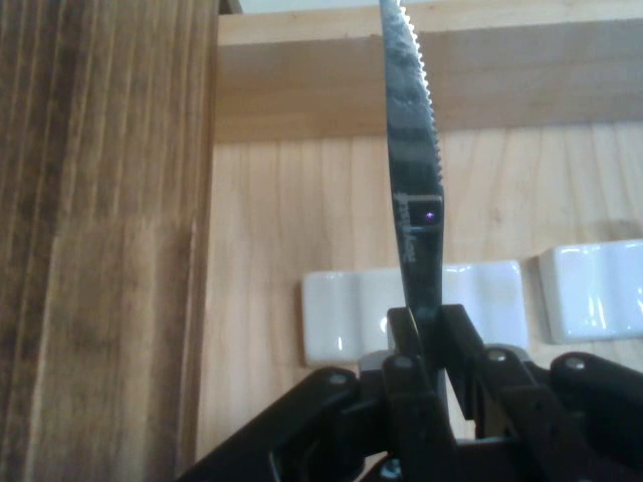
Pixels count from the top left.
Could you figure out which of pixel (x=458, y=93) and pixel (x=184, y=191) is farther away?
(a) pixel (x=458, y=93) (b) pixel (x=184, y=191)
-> a
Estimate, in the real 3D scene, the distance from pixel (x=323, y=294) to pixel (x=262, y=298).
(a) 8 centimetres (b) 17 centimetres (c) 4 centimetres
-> c
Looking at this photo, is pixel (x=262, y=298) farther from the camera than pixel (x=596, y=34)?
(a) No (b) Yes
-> b
